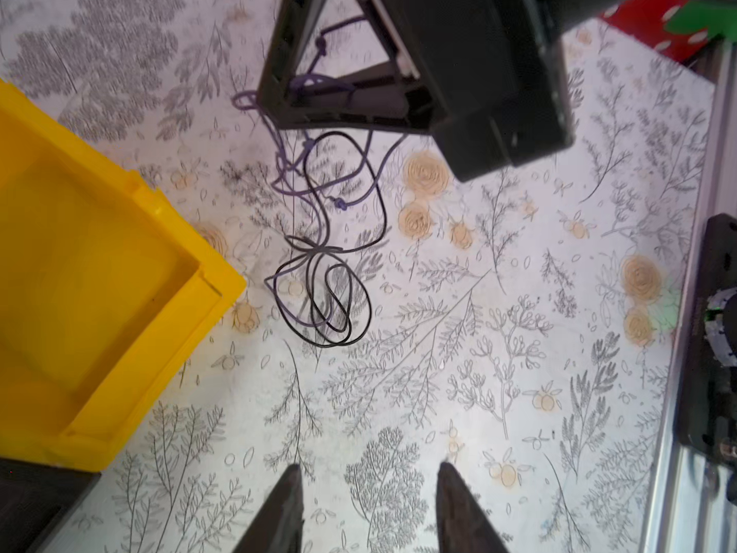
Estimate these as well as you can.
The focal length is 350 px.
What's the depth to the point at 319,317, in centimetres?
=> 23.8
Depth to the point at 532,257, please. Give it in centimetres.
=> 27.2
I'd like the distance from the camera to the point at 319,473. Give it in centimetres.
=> 21.8
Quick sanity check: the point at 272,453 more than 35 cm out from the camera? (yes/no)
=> No.
